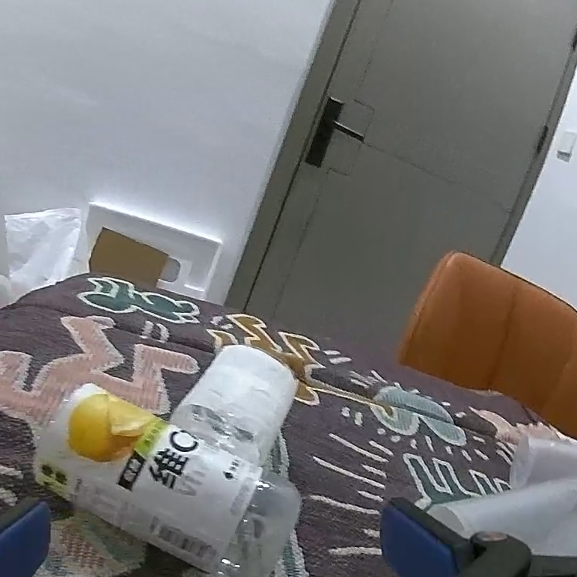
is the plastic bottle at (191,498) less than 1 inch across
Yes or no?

No.

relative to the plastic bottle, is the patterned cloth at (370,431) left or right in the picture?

right

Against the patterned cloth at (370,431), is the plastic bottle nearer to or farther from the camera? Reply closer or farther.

closer

